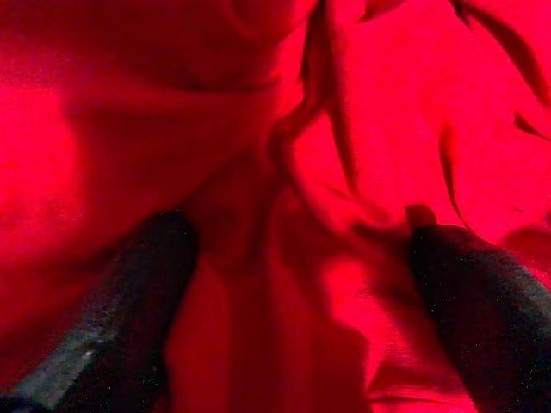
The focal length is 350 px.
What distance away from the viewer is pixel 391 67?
8.8 cm

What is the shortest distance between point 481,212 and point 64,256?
113 mm

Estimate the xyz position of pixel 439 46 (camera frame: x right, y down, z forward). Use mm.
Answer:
(45, -42, 93)

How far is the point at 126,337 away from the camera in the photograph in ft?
0.198

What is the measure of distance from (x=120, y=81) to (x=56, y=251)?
0.138ft

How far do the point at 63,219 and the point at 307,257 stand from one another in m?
0.059

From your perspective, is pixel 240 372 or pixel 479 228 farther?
pixel 479 228

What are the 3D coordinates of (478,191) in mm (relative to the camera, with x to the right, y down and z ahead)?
(59, -3, 100)

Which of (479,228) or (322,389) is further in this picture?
(479,228)

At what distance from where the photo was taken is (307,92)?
0.090 metres

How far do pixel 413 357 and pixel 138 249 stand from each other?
0.070 meters

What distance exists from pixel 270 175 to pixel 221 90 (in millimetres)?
24

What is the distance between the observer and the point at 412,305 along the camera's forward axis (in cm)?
9.0

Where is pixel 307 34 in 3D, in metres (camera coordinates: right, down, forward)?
(0.009, -0.043, 0.089)

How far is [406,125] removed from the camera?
0.093 meters

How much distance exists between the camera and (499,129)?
0.100 m

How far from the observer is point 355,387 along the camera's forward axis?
0.081m

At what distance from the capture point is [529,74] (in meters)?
0.100

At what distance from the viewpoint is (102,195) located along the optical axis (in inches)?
3.30

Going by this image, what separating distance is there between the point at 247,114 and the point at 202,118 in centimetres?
1.1
